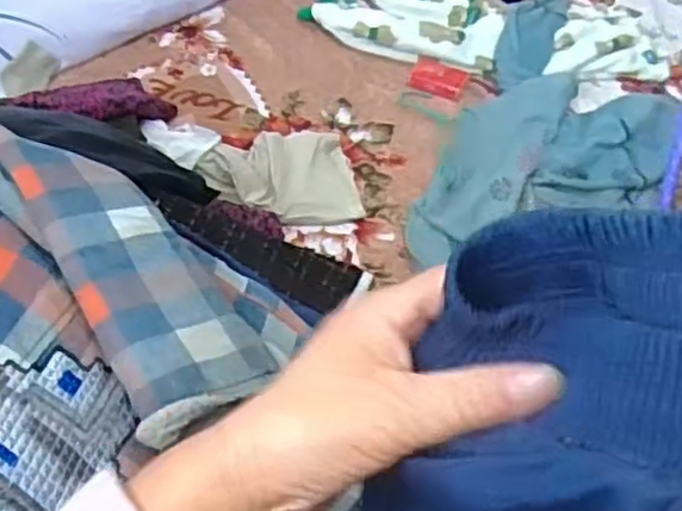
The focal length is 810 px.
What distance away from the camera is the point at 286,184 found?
1101 mm

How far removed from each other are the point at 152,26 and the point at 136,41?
0.043 m

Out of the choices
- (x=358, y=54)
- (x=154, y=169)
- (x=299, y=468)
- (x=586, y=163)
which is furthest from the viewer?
(x=358, y=54)

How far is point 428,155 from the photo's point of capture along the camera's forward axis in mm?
1189

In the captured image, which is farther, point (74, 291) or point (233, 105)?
point (233, 105)

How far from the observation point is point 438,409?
0.290 m

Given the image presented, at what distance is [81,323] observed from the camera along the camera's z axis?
1.763 ft

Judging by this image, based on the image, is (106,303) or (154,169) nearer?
(106,303)

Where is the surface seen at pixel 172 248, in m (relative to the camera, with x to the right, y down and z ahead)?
(-0.123, -0.005, 0.585)

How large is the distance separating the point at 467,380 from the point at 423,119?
98.6 centimetres

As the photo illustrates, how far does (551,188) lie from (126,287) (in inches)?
29.41

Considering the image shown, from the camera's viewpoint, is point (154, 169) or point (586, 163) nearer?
point (154, 169)

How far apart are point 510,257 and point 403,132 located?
3.113 feet

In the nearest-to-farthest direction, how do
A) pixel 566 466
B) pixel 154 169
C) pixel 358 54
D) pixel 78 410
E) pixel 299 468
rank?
pixel 566 466 → pixel 299 468 → pixel 78 410 → pixel 154 169 → pixel 358 54

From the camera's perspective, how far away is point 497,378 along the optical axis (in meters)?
0.291

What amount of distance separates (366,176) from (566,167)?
27.9 centimetres

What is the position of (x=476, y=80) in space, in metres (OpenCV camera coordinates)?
(0.209, -0.275, 1.287)

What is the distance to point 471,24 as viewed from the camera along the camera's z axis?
4.384 feet

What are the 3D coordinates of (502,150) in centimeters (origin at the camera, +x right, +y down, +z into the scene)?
(22.2, -14.7, 115.8)

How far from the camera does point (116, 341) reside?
52.1 centimetres

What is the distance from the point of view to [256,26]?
1.313 m

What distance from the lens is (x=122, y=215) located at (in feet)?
1.911

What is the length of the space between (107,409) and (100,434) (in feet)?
0.058
